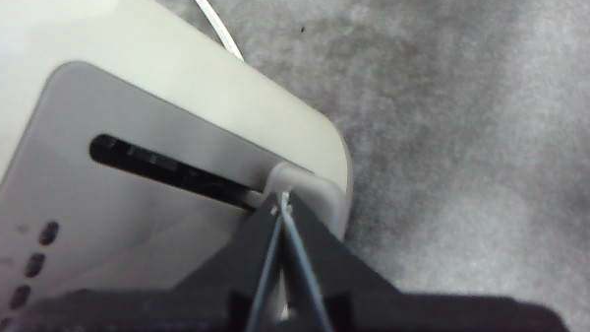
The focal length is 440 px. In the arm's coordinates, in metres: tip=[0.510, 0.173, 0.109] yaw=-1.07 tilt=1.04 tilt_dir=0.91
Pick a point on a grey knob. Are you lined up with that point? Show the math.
Grey knob: at (307, 187)
Where the gripper would land, going straight down: (400, 281)
Error right in the picture ~ -0.008 m
Error up in the picture ~ 0.021 m
Picture right, in the arm's axes = (cos(yaw), sin(yaw)) = (cos(-1.07), sin(-1.07)) = (0.480, -0.877)
Picture up, in the arm's axes = (-sin(yaw), cos(yaw)) = (0.877, 0.480)
Move = error right * picture right + error up * picture up = -0.008 * (0.480, -0.877) + 0.021 * (0.877, 0.480) = (0.015, 0.017) m
New position = tip + move = (0.510, 0.173) + (0.015, 0.017) = (0.525, 0.190) m
Length of the move = sqrt(0.015**2 + 0.017**2) = 0.023 m
Lined up (within 0.02 m)? 0.023 >= 0.02, so no
